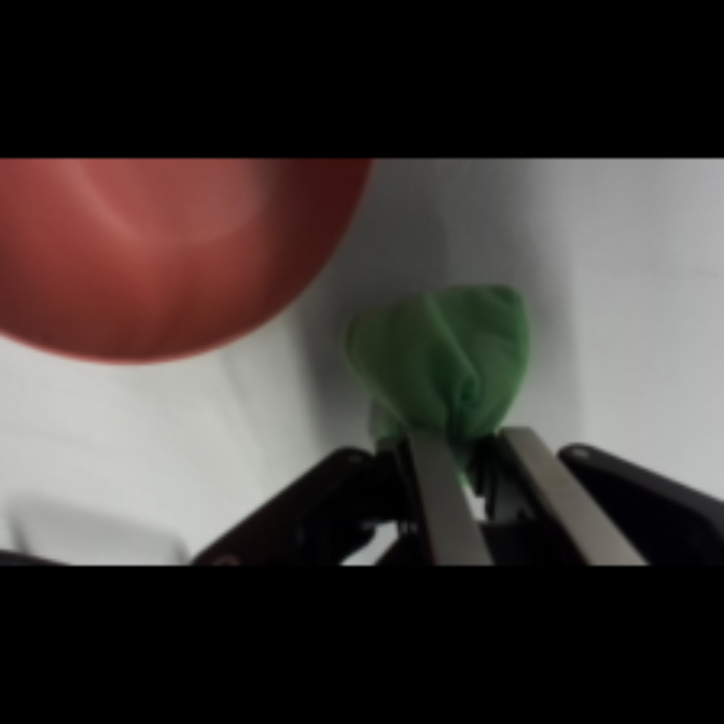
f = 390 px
Input: Depth to the pink bowl at pixel x=153, y=250, please. Use metres. Digits only. Write skip for anything that's not in the picture.
Output: 0.168
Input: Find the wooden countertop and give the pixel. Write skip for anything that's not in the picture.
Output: skip
Input: Between the point at x=218, y=237 and the white table at pixel x=631, y=292, how far is it? Use metres. Digits only. Write skip for anything that's not in the picture.
Output: 0.185
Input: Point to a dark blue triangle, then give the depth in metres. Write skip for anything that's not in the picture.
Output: skip
